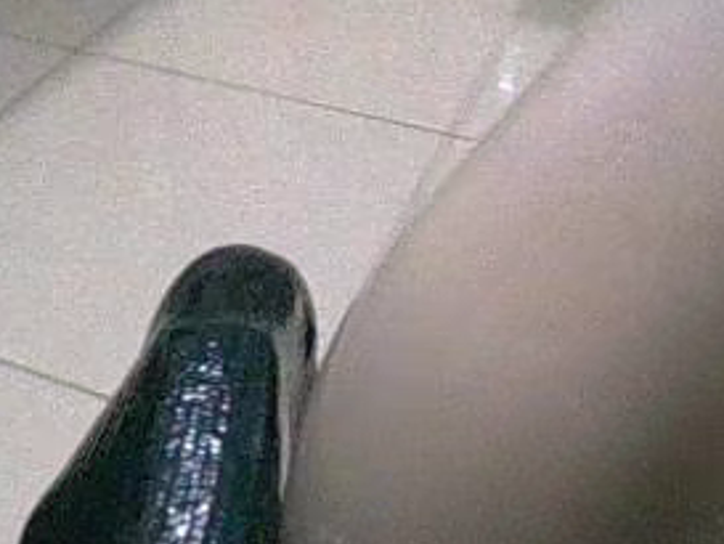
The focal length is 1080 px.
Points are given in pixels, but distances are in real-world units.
The spot at pixel (250, 444) is how far from the spot at pixel (393, 351)? 0.013 m
What's the depth of the spot at pixel (311, 502) in this frame? 0.061 m
Give me the range from the camera to the spot at pixel (266, 521). 0.063 m
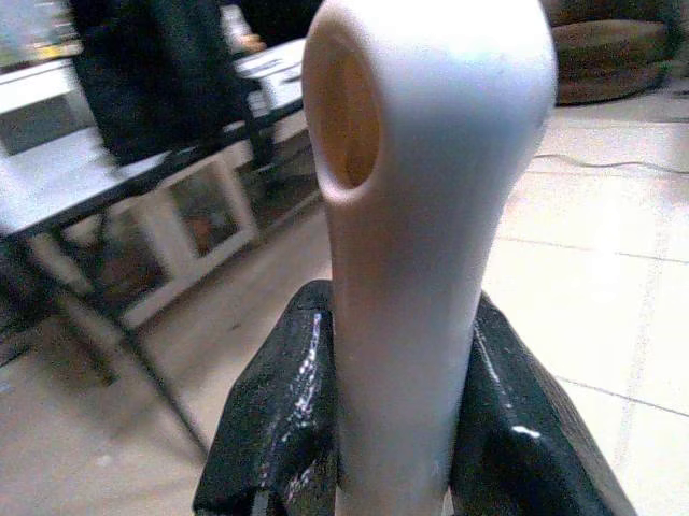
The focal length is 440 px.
The spot at pixel (492, 376) is how far from the spot at pixel (662, 296)? 1.213 m
What's the depth of the spot at pixel (6, 173) in this frame? 0.900 m
Give me the range from the camera to the spot at pixel (623, 401). 0.872 m
